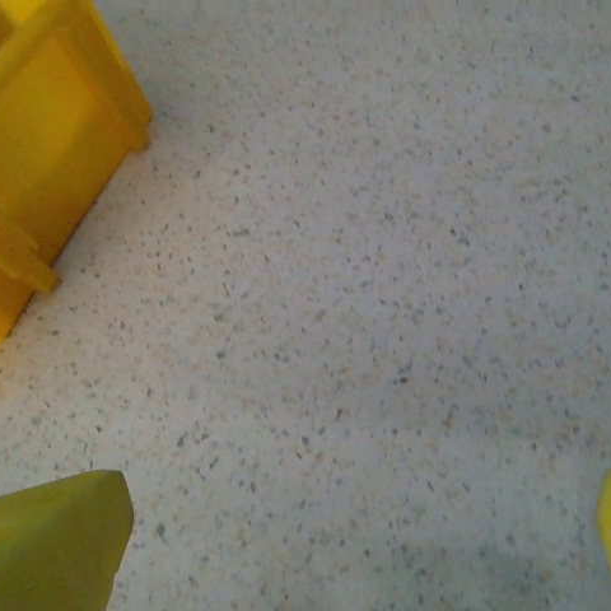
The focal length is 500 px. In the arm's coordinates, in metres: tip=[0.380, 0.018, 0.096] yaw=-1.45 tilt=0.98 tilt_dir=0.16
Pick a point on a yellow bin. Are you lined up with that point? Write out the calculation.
Yellow bin: pixel (35, 140)
Spot straight below the gripper: (379, 539)
Offset right in the picture ≈ -0.137 m
Offset up in the picture ≈ 0.149 m
Picture right, in the arm's axes = (cos(yaw), sin(yaw)) = (cos(-1.45), sin(-1.45)) = (0.121, -0.993)
Picture up, in the arm's axes = (-sin(yaw), cos(yaw)) = (0.993, 0.121)
Move = offset right · picture right + offset up · picture up = -0.137 · (0.121, -0.993) + 0.149 · (0.993, 0.121) = (0.131, 0.154) m
Target = tip + move = (0.380, 0.018) + (0.131, 0.154) = (0.511, 0.172) m
Length of the move = √(0.131² + 0.154²) = 0.202 m
Lined up (within 0.02 m)? 0.202 ≥ 0.02, so no
